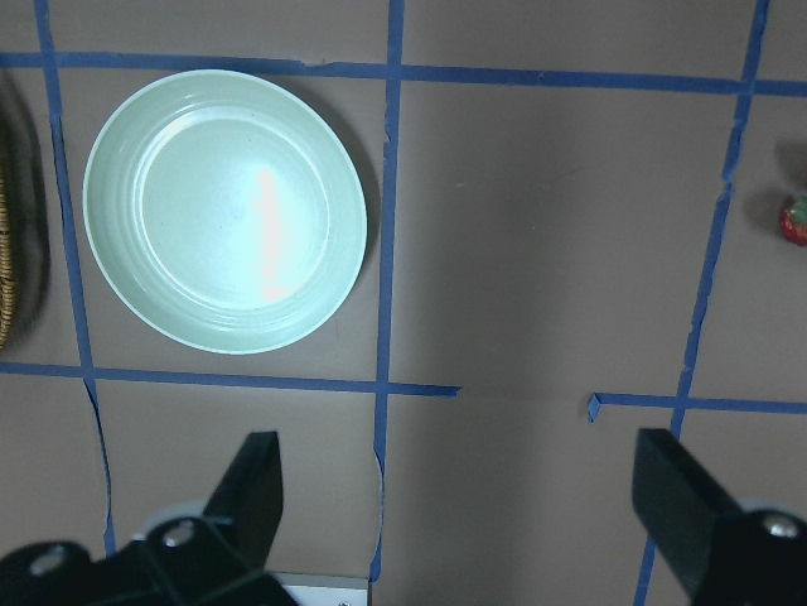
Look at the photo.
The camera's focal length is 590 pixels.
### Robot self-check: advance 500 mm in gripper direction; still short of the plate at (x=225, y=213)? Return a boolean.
False

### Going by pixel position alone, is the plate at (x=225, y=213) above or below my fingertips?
Above

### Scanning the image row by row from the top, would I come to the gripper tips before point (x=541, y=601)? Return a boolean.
True

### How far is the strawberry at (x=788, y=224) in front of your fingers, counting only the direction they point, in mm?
263

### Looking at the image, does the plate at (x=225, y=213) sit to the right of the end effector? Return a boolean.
False

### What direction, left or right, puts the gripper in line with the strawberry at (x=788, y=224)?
right

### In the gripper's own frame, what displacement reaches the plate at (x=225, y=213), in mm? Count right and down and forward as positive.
(-153, -45, 276)

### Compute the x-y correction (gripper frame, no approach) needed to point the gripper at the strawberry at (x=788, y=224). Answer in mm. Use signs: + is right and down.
(240, -39)

